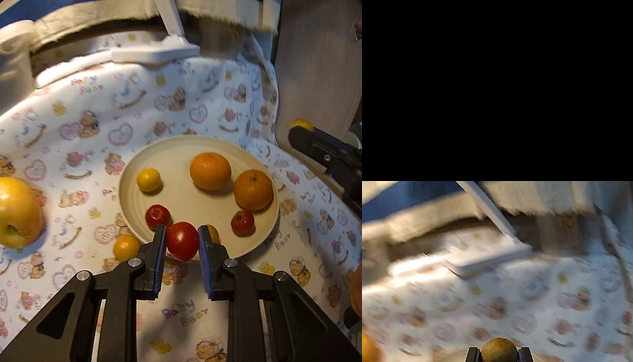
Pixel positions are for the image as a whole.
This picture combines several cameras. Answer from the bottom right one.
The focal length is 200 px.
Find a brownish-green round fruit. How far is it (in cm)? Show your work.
Pixel: (499, 356)
Endpoints: (481, 358), (518, 355)
Apparent size = sqrt((518 - 481)^2 + (358 - 355)^2) = 37 px
Actual size ≈ 2.1 cm
Depth = focal length * actual size / apparent size = 200 * 2.1 / 37 = 11.4 cm
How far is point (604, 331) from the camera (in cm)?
29.6
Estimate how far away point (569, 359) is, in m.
0.288
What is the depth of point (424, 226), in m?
0.317
